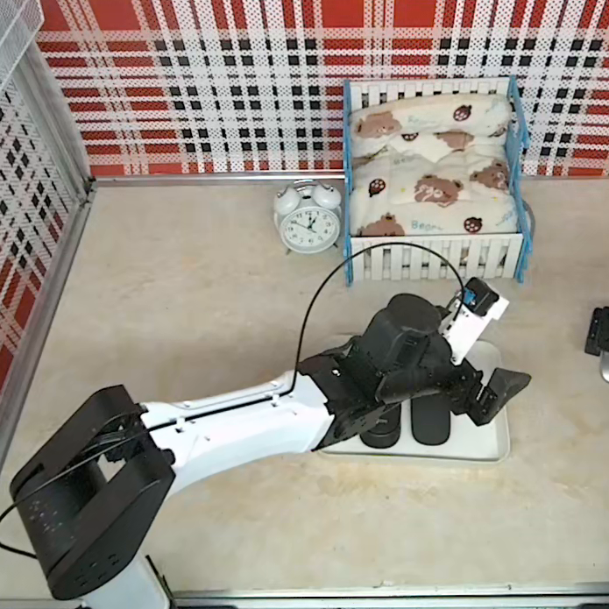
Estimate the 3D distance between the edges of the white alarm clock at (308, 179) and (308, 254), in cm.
13.4
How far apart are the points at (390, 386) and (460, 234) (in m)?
0.433
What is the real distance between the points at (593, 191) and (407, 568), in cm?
77.4
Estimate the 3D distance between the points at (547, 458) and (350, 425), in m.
0.409
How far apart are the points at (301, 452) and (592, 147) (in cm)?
89.1
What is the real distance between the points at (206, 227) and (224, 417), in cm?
69.4
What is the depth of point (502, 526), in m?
0.838
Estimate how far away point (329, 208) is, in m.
1.049
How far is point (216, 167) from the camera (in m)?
1.275
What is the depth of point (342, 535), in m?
0.829
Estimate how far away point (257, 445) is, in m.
0.540
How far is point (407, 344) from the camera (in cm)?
62.5
